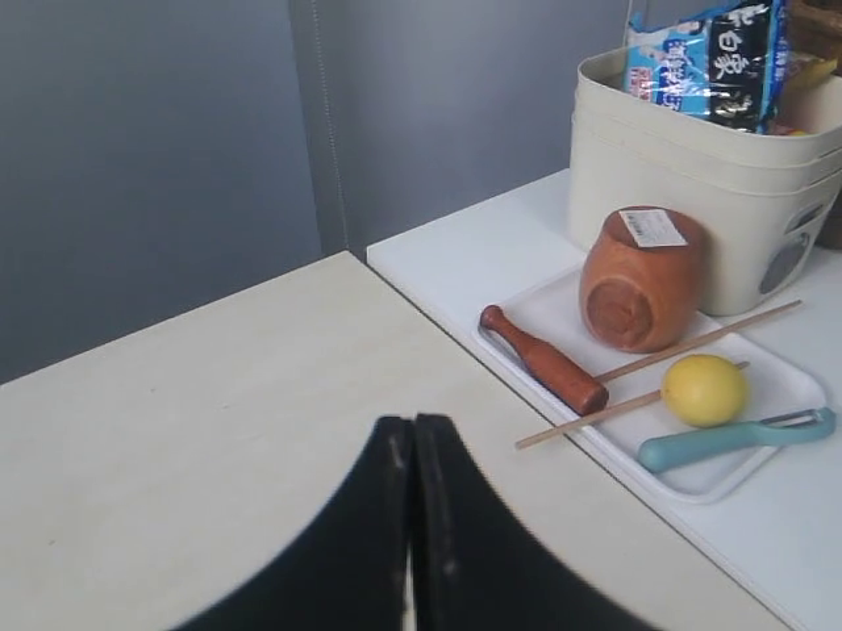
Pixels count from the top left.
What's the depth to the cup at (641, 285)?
It's roughly 54.1 cm from the lens.

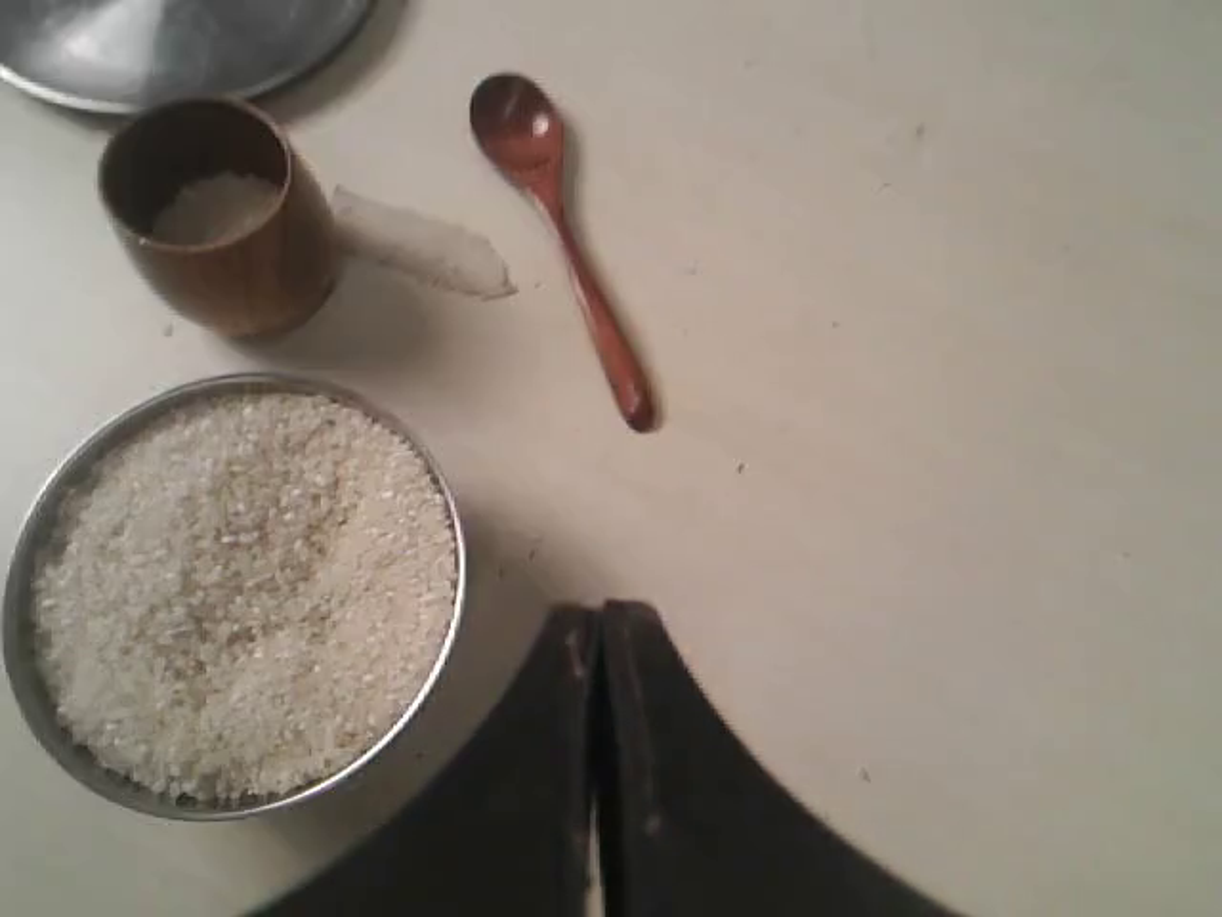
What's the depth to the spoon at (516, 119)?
It's roughly 42.6 cm from the lens.

